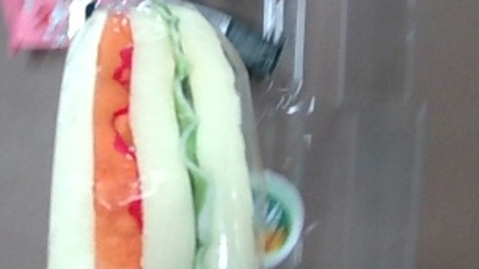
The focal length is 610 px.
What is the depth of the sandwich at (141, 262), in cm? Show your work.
Actual size: about 4.7 cm
Endpoints: (49, 262), (258, 262)
Size in the image = 258 - 49 = 209 px
Distance from the camera = focal length * actual size / size in the image = 610 * 4.7 / 209 = 13.7 cm
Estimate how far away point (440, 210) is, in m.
0.54
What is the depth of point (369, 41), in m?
0.53
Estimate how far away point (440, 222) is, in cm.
54.3
